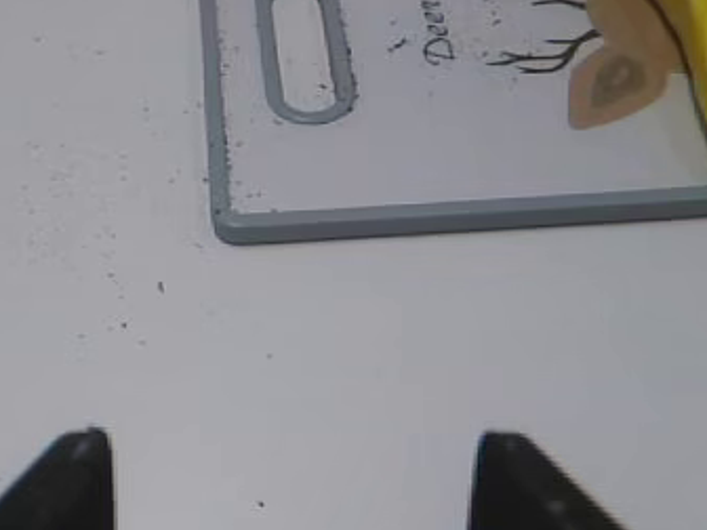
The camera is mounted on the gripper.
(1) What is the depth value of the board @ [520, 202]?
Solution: About 42.9 centimetres from the camera.
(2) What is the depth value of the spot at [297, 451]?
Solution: About 36.5 centimetres from the camera.
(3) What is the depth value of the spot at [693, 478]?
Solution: About 36.5 centimetres from the camera.
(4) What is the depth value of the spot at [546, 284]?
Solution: About 41.2 centimetres from the camera.
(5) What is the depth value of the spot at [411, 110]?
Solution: About 46.0 centimetres from the camera.
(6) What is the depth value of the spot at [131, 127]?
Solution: About 45.6 centimetres from the camera.
